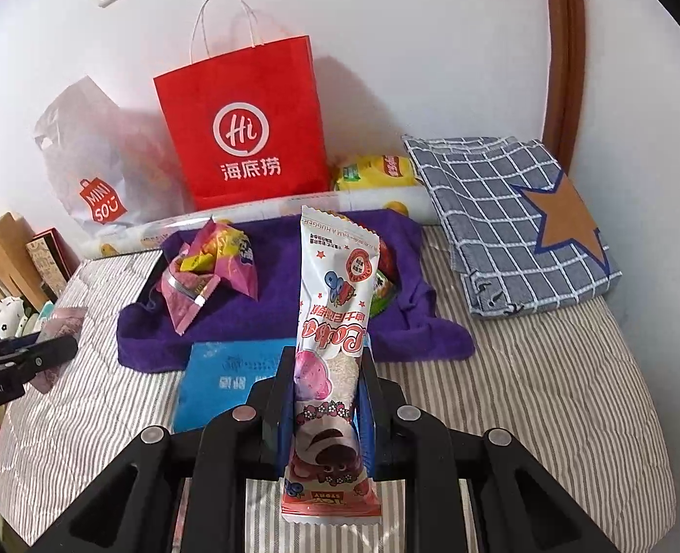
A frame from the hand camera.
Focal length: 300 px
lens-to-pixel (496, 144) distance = 43.7 cm
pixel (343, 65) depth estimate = 40.4 cm
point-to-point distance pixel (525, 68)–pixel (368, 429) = 62.5 cm
